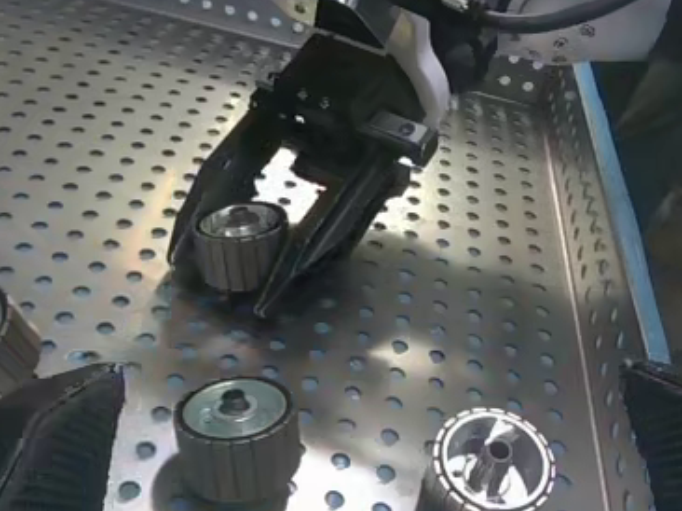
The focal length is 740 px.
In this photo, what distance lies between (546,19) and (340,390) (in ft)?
0.478

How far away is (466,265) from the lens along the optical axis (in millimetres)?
329

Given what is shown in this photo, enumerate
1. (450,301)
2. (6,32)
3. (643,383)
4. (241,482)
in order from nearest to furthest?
(643,383), (241,482), (450,301), (6,32)

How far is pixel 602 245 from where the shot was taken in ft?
1.047

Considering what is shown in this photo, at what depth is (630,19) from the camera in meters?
0.302

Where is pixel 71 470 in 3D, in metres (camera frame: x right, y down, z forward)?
(-0.031, 0.025, 0.081)

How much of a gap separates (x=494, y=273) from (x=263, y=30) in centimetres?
23.0

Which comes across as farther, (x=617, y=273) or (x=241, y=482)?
(x=617, y=273)

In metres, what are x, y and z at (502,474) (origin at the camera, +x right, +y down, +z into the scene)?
(0.047, 0.064, 0.209)

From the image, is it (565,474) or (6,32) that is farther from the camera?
(6,32)

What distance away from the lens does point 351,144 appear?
11.25 inches

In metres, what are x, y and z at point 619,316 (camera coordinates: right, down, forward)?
(0.107, 0.024, 0.284)

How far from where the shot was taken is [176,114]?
374 millimetres

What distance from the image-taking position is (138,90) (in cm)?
38.3

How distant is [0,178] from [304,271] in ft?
0.459

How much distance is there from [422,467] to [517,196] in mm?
191

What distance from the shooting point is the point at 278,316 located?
275 millimetres

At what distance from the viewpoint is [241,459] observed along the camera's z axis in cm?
19.2

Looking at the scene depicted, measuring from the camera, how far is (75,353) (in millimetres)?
240

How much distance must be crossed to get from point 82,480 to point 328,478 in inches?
5.82

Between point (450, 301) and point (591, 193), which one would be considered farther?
point (591, 193)

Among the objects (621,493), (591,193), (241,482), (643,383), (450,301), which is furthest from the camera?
(591,193)

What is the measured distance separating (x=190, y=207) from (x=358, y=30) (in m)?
0.091
